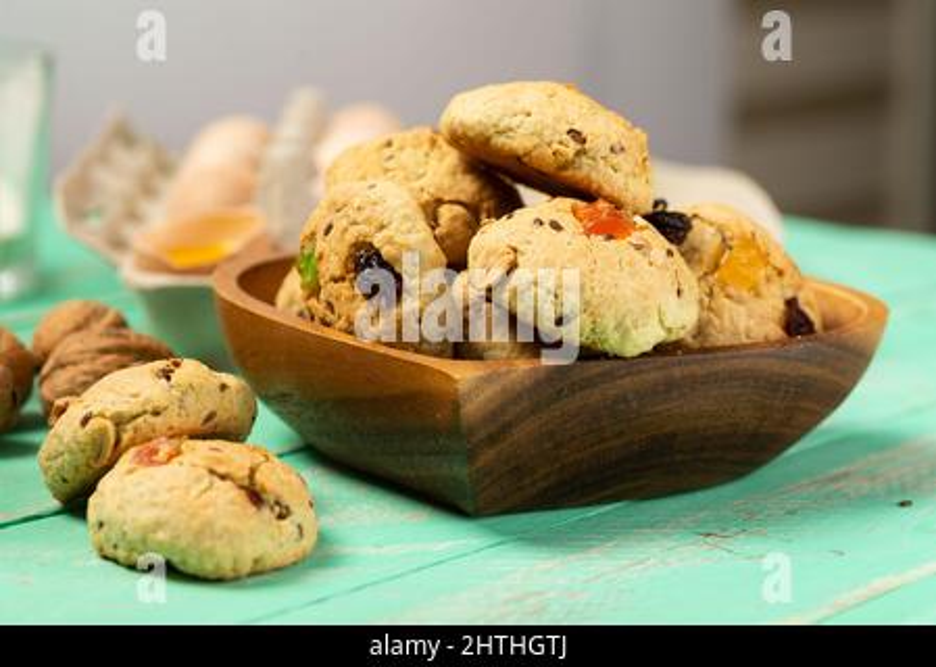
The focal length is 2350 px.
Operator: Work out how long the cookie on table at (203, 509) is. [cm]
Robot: ~5.9 centimeters
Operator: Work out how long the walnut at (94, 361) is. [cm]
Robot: ~3.8 centimeters
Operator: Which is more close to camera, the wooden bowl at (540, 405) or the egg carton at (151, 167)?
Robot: the wooden bowl
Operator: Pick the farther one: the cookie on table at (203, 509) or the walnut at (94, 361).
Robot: the walnut
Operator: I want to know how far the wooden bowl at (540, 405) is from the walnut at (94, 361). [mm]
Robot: ~167 millimeters
